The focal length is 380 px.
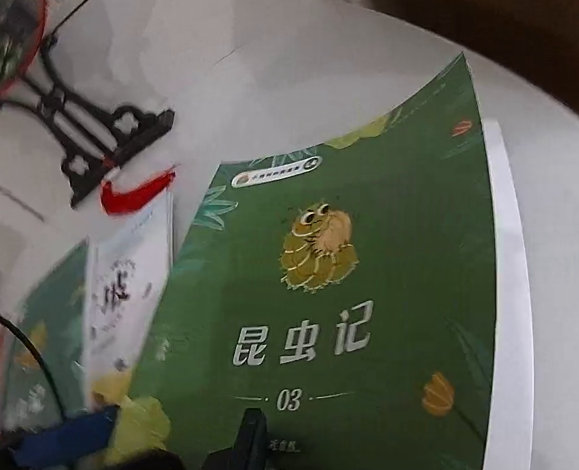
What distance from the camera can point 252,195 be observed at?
195 mm

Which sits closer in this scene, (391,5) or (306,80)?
(306,80)

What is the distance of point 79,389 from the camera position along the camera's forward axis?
0.608 ft

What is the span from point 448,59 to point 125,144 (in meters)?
0.310

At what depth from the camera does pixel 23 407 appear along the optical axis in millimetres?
219

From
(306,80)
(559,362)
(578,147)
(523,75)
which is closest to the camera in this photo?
(559,362)

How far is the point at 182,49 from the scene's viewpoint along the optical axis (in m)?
0.389

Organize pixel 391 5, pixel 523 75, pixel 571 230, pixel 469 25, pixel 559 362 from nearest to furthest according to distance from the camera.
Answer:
pixel 559 362 < pixel 571 230 < pixel 523 75 < pixel 469 25 < pixel 391 5

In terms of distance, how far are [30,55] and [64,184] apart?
0.214m

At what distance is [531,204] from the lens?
0.153 metres

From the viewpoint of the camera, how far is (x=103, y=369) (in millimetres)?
190

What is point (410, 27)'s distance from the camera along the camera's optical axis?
0.307 meters

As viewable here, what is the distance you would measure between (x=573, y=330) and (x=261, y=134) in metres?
0.248

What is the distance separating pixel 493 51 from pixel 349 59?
0.124 meters

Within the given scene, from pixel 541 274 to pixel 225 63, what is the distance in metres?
0.401

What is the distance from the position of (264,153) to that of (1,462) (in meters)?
0.246

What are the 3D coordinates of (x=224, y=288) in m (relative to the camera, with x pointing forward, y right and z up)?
(0.159, -0.027, -0.022)

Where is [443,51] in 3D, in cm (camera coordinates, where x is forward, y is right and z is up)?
(25.9, 11.6, 15.2)

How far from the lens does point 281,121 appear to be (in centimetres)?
29.1

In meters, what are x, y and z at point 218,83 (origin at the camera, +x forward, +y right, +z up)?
(0.415, -0.082, 0.181)

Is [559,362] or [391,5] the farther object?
[391,5]

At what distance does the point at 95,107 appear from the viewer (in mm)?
327

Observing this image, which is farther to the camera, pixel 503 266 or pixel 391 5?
pixel 391 5
